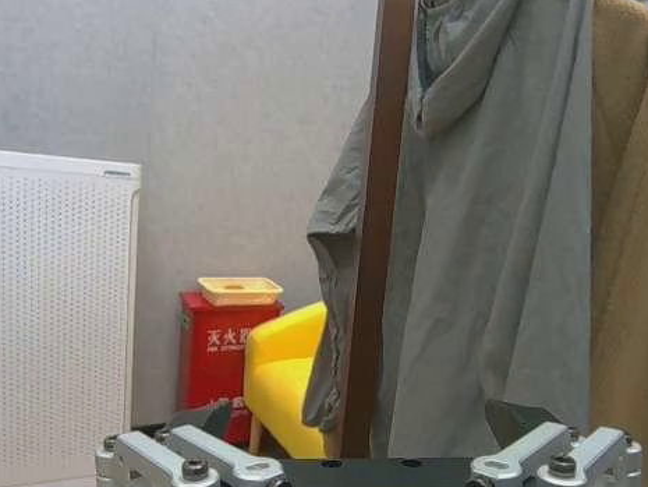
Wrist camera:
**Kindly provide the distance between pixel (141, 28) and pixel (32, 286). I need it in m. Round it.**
0.8

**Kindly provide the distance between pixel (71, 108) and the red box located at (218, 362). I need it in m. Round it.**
0.8

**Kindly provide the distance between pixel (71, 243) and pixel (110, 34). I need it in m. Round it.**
0.6

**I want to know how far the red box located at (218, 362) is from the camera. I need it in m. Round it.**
1.4

